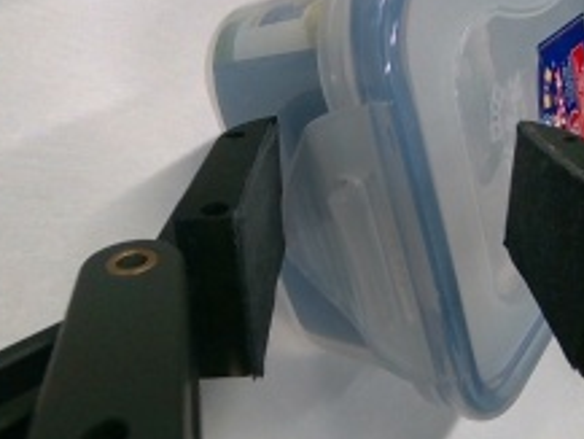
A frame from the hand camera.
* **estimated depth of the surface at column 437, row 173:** 96 millimetres
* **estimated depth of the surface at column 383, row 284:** 102 millimetres
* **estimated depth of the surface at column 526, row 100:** 125 millimetres
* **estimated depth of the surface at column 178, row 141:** 148 millimetres
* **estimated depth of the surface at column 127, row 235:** 134 millimetres
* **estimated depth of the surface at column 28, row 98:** 135 millimetres
